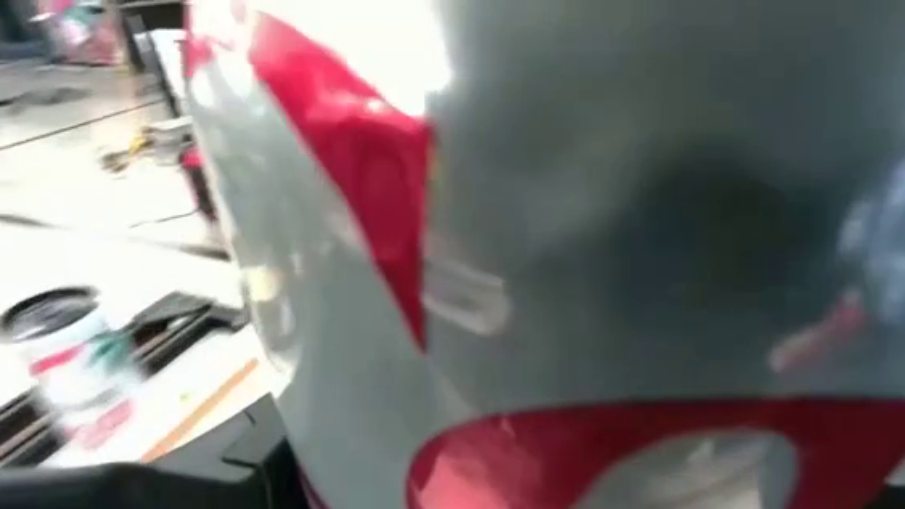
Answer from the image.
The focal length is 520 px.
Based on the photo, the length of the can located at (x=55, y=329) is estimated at 9.8 centimetres.
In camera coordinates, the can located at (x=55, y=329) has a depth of 31.3 centimetres.
